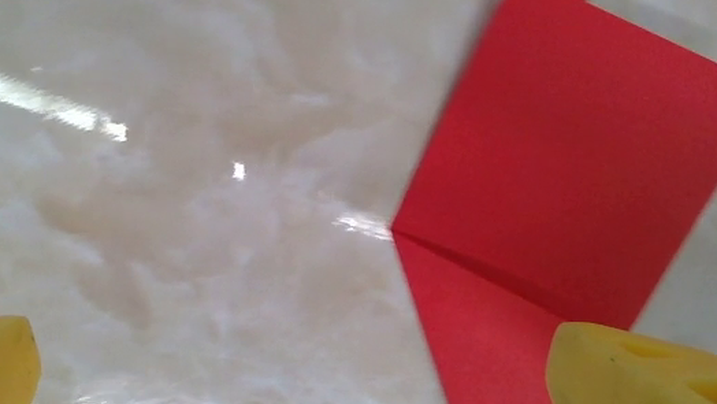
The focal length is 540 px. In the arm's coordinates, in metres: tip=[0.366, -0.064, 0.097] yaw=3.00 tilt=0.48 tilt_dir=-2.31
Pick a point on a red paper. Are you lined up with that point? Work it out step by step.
Red paper: at (582, 145)
Where the gripper would land: (218, 240)
Gap right in the image ≈ 0.137 m
Gap up in the image ≈ 0.031 m
Image right, in the arm's axes = (cos(yaw), sin(yaw)) = (cos(3.00), sin(3.00)) = (-0.990, 0.141)
Image up, in the arm's axes = (-sin(yaw), cos(yaw)) = (-0.141, -0.990)
Move = gap right * image right + gap up * image up = 0.137 * (-0.990, 0.141) + 0.031 * (-0.141, -0.990) = (-0.140, -0.011) m
Goal = tip + move = (0.366, -0.064) + (-0.140, -0.011) = (0.226, -0.075) m
Distance to move = sqrt((-0.140)^2 + (-0.011)^2) = 0.140 m
Lined up (within 0.02 m)? 0.140 >= 0.02, so no
